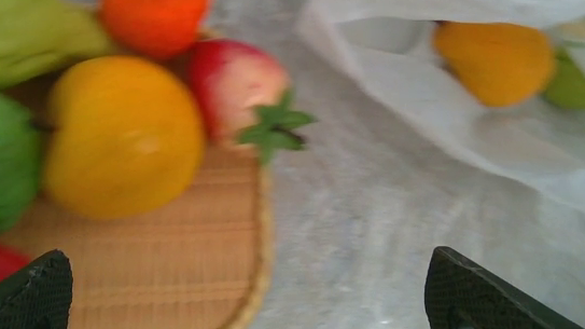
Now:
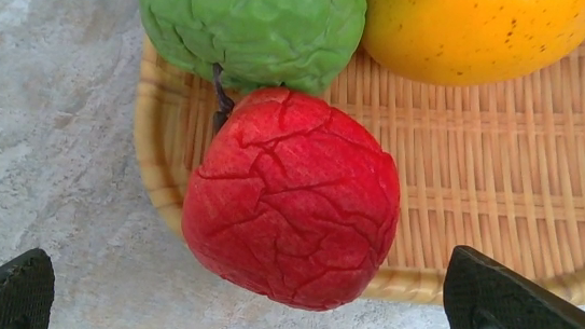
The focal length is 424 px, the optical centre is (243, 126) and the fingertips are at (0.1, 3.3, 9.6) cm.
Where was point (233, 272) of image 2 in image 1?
out of view
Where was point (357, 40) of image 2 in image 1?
[29, 193]
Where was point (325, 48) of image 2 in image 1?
out of view
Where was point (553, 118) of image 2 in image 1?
[200, 227]
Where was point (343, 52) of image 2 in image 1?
[13, 205]
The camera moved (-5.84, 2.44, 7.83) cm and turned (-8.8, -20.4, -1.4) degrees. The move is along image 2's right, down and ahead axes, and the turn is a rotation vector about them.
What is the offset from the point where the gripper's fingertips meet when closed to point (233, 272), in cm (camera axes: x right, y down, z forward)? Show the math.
Same point in image 1: out of view, so can't triangulate
Estimated depth ~ 11.2 cm
Right of the camera = (x - centre x) * depth / focal length = (233 - 243) * 11.2 / 424 = -0.3 cm
Down from the camera = (y - centre y) * depth / focal length = (272 - 126) * 11.2 / 424 = 3.9 cm
From the fingertips = (right, down, depth) - fingertips = (-0.3, 3.9, 11.2) - (0.1, 3.3, 9.6) = (-0.4, 0.6, 1.6) cm
Between the fingers? maybe
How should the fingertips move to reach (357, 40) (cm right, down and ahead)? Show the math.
Same point in image 1: (29, 193)
Lens distortion: small
Without the rotation = (29, 193) rotated by (8.8, 20.4, 1.4) degrees = (196, 120)
Parallax in x = 196 - 357 = -161 px
Pixels from centre = 196 - 243 = -47 px
Depth = (focal length * move right - pixels from centre * move ahead) / parallax = (424 * (-5.84) - (-47) * 7.83) / (-161) = (-2476.16 - (-368.01)) / (-161) = -2108.15 / (-161) = 13.1 cm
Right of the camera = (x - centre x) * depth / focal length = (357 - 243) * 13.1 / 424 = 3.5 cm
Down from the camera = (y - centre y) * depth / focal length = (40 - 126) * 13.1 / 424 = -2.7 cm
From the fingertips = (right, down, depth) - fingertips = (3.5, -2.7, 13.1) - (0.1, 3.3, 9.6) = (3.4, -6.0, 3.5) cm
Between the fingers? no
